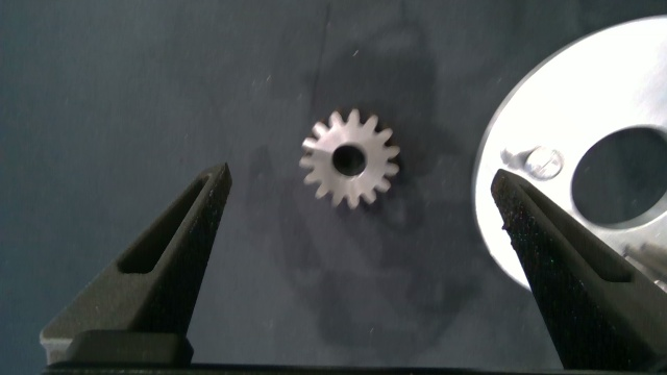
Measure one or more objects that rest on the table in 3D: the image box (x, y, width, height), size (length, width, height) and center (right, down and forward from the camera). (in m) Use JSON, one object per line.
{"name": "small metal gear", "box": [299, 109, 100, 99], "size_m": [0.040, 0.039, 0.024], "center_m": [0.008, -0.015, 0.155]}

